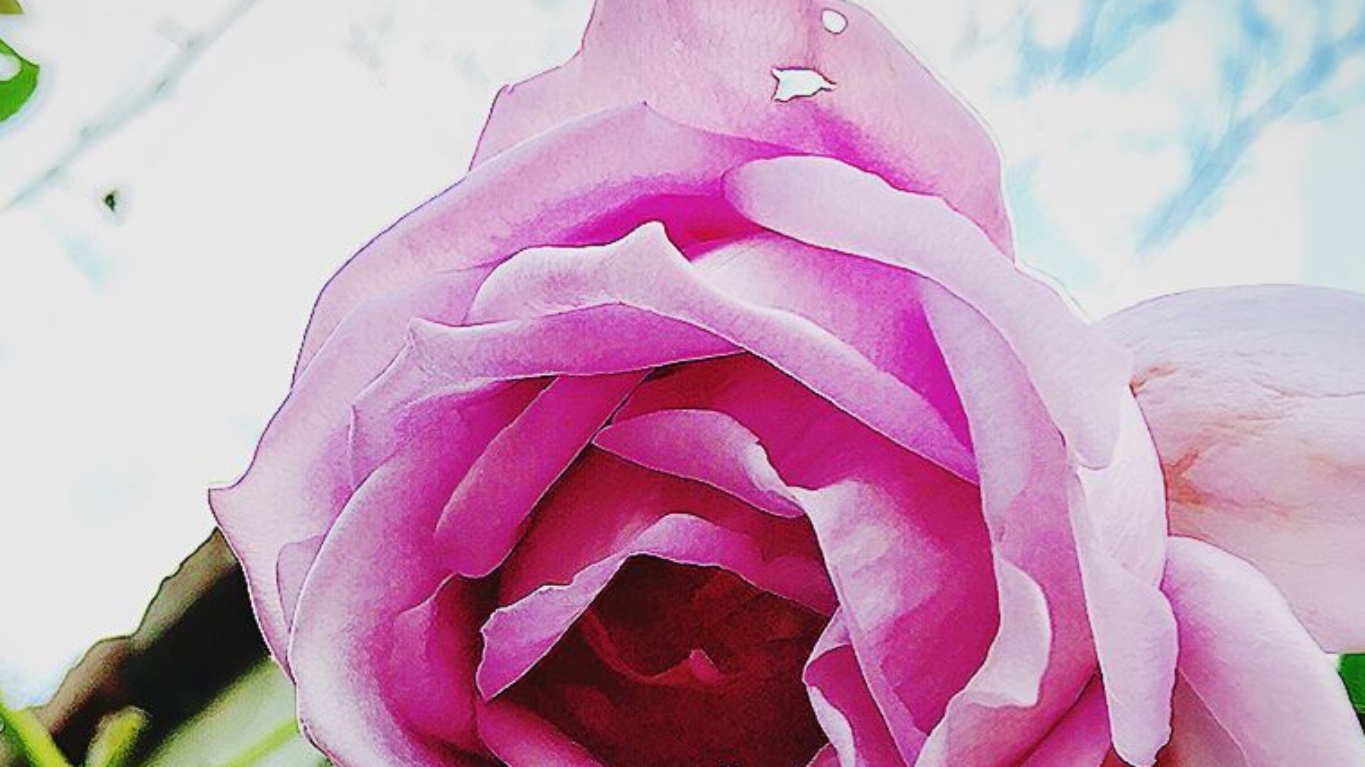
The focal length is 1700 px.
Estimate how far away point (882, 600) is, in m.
0.127
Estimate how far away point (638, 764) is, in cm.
14.6
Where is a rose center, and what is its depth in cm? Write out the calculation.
Position in the image: (681, 687)
Edge pixels: (516, 687), (801, 687)
Size in pixels = 801 - 516 = 285 px
True size ≈ 2.5 cm
Distance from the camera = focal length * true size / size in pixels = 1700 * 2.5 / 285 = 14.9 cm
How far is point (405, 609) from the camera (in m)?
0.142
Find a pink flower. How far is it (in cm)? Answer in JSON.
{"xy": [859, 590], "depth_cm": 12.7}
